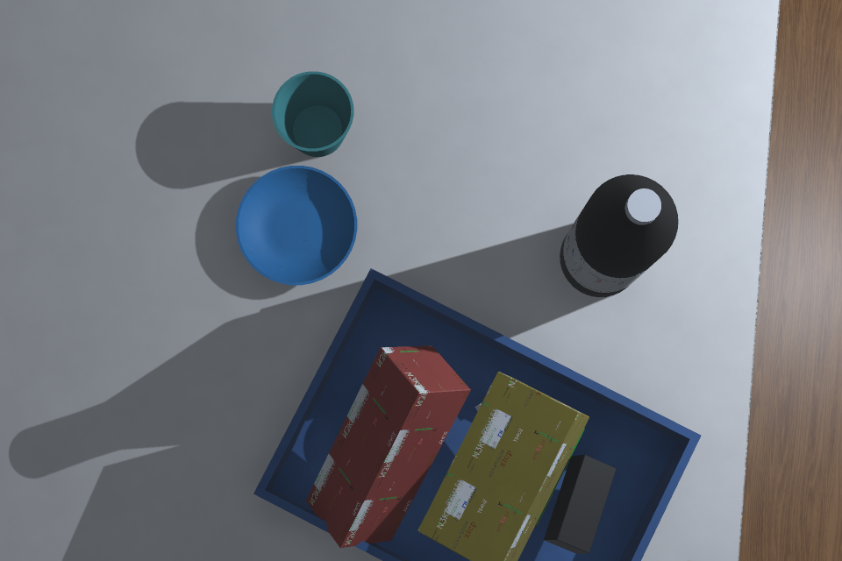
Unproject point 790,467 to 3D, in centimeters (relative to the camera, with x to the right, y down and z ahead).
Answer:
(55.1, 27.9, 225.3)

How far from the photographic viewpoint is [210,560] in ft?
5.239

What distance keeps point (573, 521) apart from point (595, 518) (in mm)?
26

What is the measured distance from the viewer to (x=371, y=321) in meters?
1.629

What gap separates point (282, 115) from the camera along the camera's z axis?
1.609 m

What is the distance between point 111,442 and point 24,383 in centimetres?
11.3

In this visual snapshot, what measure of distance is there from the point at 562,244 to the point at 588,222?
22.4 cm

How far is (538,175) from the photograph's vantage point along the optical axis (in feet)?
5.430

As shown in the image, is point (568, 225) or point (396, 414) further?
point (568, 225)

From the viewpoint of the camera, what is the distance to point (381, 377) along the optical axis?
1.465 metres

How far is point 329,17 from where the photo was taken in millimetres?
1677

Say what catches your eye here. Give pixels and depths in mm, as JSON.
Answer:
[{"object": "block", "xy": [580, 504], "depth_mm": 1529}, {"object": "box", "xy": [503, 472], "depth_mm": 1480}]

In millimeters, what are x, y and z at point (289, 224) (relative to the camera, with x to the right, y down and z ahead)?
(-142, -60, 1641)

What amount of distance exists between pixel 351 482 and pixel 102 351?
32.6 cm

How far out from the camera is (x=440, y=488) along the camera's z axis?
1.495 meters

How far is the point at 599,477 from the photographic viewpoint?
5.057 feet

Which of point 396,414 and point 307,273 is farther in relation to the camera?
point 307,273
